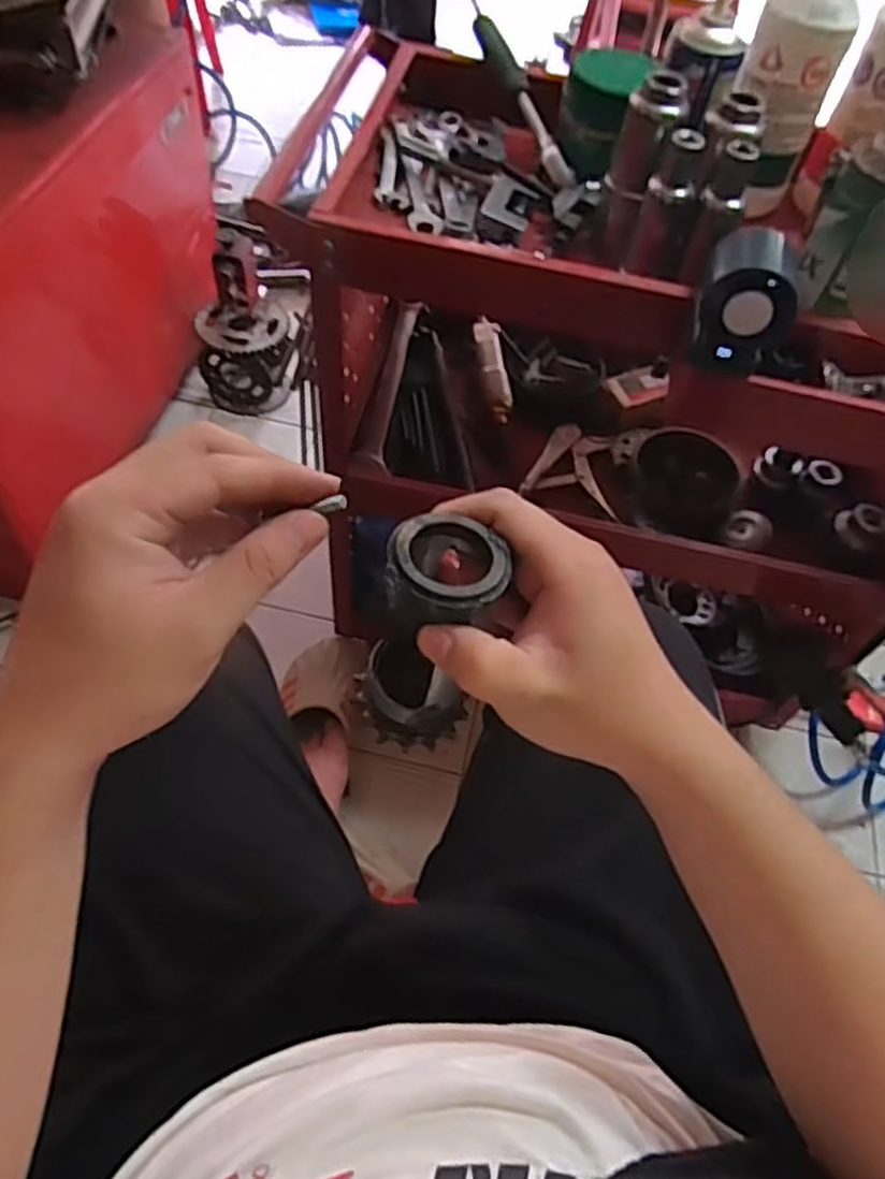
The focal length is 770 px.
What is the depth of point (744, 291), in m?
0.510
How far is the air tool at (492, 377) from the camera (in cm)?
101.3
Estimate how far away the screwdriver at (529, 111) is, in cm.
77.8
